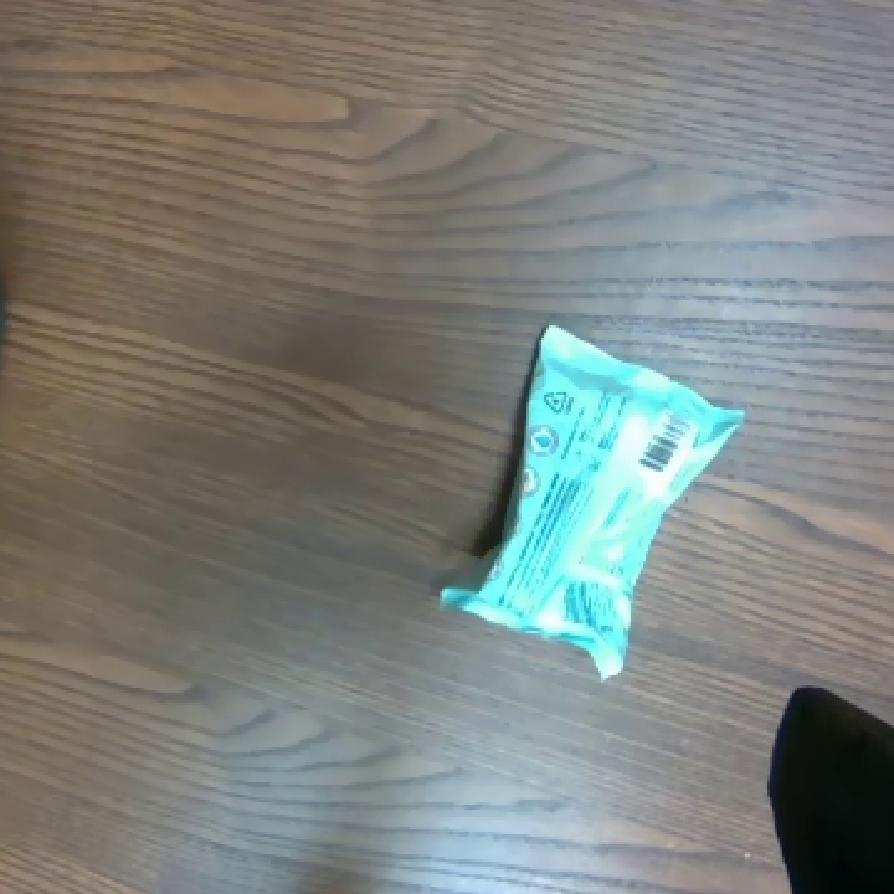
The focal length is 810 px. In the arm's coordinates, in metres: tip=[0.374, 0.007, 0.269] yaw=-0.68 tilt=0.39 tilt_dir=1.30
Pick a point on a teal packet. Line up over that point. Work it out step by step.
Teal packet: at (624, 435)
Where the gripper would land: (430, 467)
Error right in the picture: about 0.079 m
Error up in the picture: about 0.019 m
Picture right, in the arm's axes = (cos(yaw), sin(yaw)) = (cos(-0.68), sin(-0.68)) = (0.778, -0.629)
Picture up, in the arm's axes = (-sin(yaw), cos(yaw)) = (0.629, 0.778)
Move = error right * picture right + error up * picture up = 0.079 * (0.778, -0.629) + 0.019 * (0.629, 0.778) = (0.073, -0.035) m
Target = tip + move = (0.374, 0.007) + (0.073, -0.035) = (0.447, -0.028) m
Distance to move = sqrt(0.073^2 + (-0.035)^2) = 0.081 m
Lined up before moving (within 0.02 m)? 0.081 >= 0.02, so no
